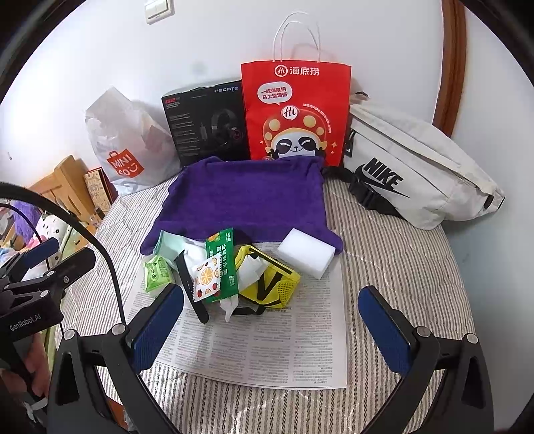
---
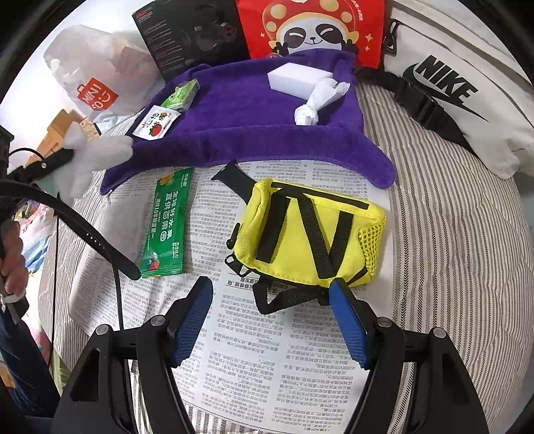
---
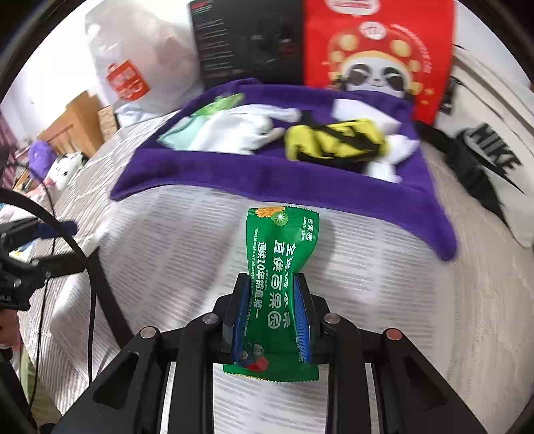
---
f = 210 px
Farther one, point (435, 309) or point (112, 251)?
point (112, 251)
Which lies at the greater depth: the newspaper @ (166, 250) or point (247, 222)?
newspaper @ (166, 250)
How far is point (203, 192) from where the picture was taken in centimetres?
20.2
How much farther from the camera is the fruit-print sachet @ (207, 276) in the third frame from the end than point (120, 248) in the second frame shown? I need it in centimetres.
9.0
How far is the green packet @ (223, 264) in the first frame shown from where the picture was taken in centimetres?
29.8
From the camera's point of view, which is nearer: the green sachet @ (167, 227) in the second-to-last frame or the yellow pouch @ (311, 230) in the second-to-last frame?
yellow pouch
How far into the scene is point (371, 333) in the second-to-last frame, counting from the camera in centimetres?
6.7
